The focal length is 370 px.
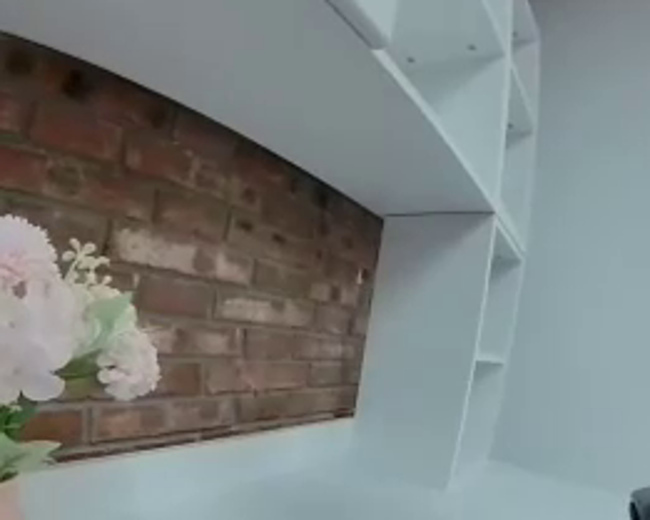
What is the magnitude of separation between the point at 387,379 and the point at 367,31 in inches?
22.55

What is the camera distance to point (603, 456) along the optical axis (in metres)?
0.645

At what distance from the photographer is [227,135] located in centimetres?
60.2

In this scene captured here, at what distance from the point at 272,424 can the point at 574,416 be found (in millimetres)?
686

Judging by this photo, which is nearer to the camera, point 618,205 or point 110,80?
point 110,80

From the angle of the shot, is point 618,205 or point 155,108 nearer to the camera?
point 155,108

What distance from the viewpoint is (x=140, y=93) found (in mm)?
491

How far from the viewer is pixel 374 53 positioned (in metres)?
0.339

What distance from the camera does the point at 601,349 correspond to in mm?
717

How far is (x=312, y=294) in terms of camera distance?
0.750 m

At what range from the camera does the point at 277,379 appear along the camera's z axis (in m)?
0.673

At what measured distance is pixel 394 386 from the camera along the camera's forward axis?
677mm

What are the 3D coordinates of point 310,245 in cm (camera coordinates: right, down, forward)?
(-2.9, -2.9, 74.5)

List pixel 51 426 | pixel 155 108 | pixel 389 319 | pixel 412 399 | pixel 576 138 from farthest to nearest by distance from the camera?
pixel 576 138 > pixel 389 319 > pixel 412 399 > pixel 155 108 > pixel 51 426

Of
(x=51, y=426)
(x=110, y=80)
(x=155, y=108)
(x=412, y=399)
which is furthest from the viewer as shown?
(x=412, y=399)

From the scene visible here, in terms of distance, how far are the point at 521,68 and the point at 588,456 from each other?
101.3 cm

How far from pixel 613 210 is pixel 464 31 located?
524mm

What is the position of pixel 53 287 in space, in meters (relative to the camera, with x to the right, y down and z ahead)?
(-0.146, 0.007, 0.183)

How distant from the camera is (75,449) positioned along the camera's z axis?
1.286 feet

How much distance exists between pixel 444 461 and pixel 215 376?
42.7 centimetres

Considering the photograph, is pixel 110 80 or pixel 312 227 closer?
pixel 110 80

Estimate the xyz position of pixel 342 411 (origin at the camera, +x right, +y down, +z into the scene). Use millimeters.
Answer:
(39, 354, 829)

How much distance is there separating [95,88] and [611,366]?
1.056 metres
